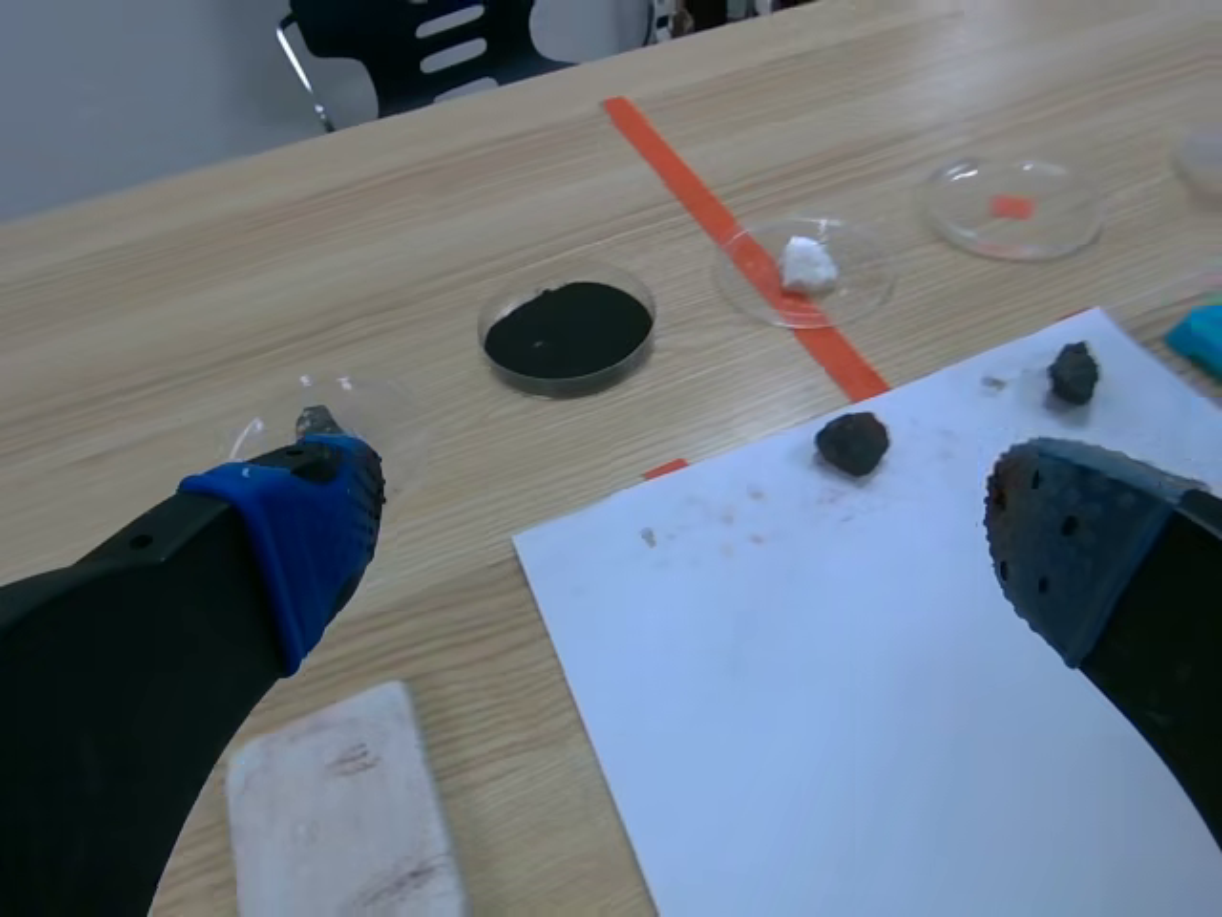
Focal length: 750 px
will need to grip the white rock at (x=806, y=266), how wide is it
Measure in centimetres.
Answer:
To fit around the white rock at (x=806, y=266), the fingers should spread 2.7 cm.
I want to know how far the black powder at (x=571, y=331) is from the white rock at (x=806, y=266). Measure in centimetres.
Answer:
The direct distance between the black powder at (x=571, y=331) and the white rock at (x=806, y=266) works out to 12.4 cm.
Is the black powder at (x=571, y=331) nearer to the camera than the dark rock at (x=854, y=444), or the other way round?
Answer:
In the comparison between the dark rock at (x=854, y=444) and the black powder at (x=571, y=331), the closer to the camera is the dark rock.
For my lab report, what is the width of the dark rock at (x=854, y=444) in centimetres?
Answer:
Measured across, the dark rock at (x=854, y=444) comes to 2.6 cm.
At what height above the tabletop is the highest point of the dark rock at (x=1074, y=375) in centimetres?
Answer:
Measured up from the tabletop, the highest point of the dark rock at (x=1074, y=375) is at 1.7 cm.
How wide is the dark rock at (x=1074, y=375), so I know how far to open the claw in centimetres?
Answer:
In reality, the dark rock at (x=1074, y=375) is 1.9 cm wide.
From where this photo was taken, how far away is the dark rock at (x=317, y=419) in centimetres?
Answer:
The distance from the camera to the dark rock at (x=317, y=419) is 32.9 cm.
